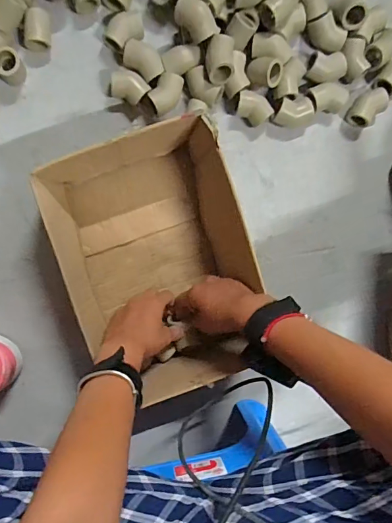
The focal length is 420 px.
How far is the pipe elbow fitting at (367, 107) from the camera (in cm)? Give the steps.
Edge pixels: (383, 87), (351, 125)
Real size ~ 7.1 cm
Size in pixels = sqrt((383 - 351)**2 + (125 - 87)**2) = 50 px
Distance from the camera = focal length * real size / size in pixels = 420 * 7.1 / 50 = 59.6 cm
